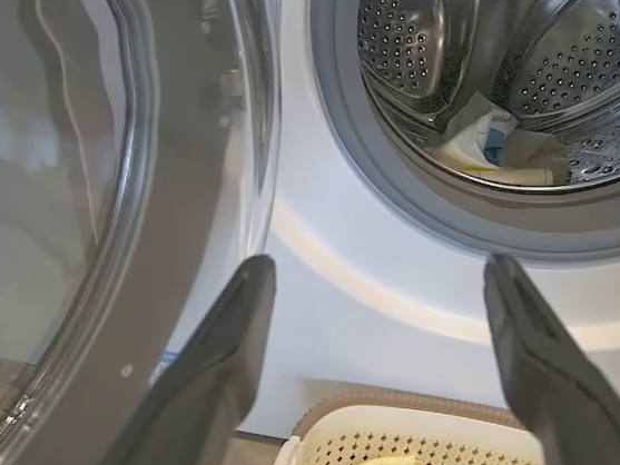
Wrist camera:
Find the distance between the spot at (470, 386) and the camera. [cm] By my estimate, the spot at (470, 386) is 47.6 cm from the camera.
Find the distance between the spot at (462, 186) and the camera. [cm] By my estimate, the spot at (462, 186) is 43.2 cm from the camera.
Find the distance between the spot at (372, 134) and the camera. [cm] By my estimate, the spot at (372, 134) is 36.2 cm from the camera.
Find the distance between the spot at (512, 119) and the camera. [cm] By my estimate, the spot at (512, 119) is 59.0 cm from the camera.
